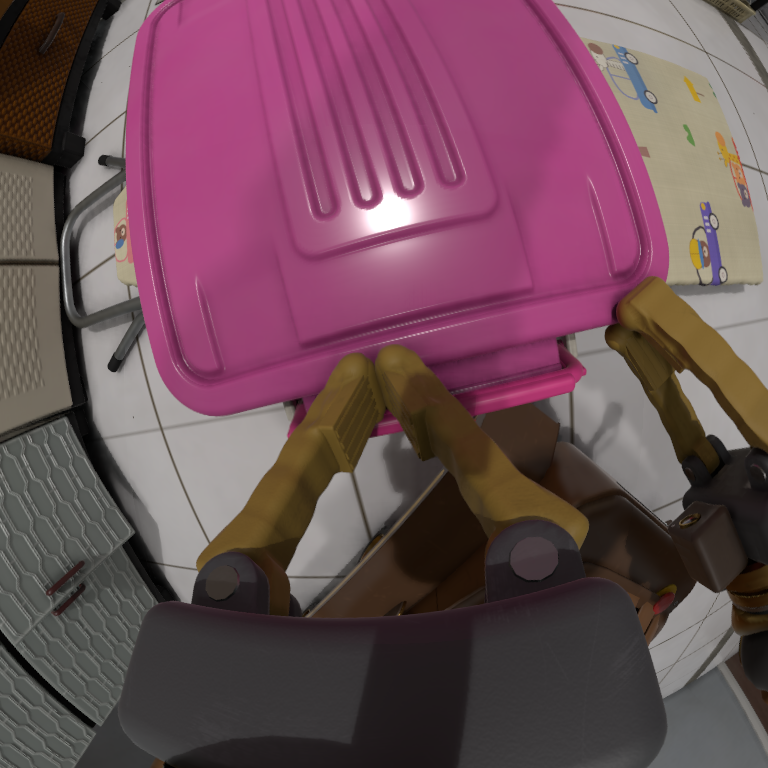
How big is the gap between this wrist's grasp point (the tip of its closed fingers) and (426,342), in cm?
2.3

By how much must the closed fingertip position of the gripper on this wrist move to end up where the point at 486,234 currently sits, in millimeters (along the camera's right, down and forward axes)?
(43, -59, -14)

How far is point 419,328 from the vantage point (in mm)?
133

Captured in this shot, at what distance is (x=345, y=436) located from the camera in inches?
4.09

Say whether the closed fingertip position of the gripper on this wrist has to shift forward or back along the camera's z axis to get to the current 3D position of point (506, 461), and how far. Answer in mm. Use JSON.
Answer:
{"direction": "back", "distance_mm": 63}

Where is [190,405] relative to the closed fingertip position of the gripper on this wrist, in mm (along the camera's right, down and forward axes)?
(-97, 14, 12)

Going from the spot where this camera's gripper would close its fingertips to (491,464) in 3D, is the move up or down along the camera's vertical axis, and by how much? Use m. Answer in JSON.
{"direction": "down", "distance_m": 0.022}

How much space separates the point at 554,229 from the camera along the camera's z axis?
12.1 centimetres

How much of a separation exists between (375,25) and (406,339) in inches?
6.62

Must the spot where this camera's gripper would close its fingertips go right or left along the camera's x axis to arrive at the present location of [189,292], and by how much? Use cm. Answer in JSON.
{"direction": "left", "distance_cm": 9.3}

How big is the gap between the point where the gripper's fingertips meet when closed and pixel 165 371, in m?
0.11

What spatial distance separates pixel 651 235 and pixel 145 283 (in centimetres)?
25.4

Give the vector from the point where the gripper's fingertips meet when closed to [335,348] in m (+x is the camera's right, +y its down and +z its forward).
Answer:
(-0.019, -0.012, 0.002)

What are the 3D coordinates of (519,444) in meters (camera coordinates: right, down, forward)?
(0.123, 0.055, 0.279)

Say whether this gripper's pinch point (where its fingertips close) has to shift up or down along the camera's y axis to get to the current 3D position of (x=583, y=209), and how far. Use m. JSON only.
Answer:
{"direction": "up", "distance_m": 0.077}

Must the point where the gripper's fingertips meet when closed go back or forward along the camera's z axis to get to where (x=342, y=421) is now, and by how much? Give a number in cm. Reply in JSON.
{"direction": "back", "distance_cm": 3.3}

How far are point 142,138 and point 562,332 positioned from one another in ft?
0.82

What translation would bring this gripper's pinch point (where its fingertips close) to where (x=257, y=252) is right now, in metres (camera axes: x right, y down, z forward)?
(-0.055, -0.056, -0.004)

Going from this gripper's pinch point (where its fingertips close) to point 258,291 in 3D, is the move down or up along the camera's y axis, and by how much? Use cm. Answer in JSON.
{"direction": "up", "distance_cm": 3.9}

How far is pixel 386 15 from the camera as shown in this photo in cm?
9.6
